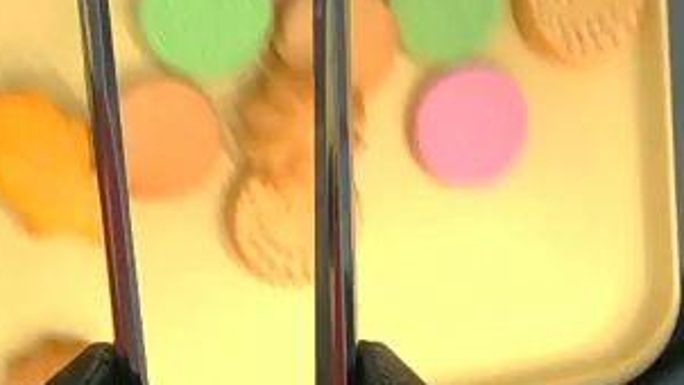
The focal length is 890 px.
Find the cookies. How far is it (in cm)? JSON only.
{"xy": [204, 10], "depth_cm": 29.0}
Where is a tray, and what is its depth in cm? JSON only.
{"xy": [515, 293], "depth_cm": 34.2}
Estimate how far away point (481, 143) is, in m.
0.323
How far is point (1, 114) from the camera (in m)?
0.280
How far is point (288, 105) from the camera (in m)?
0.294
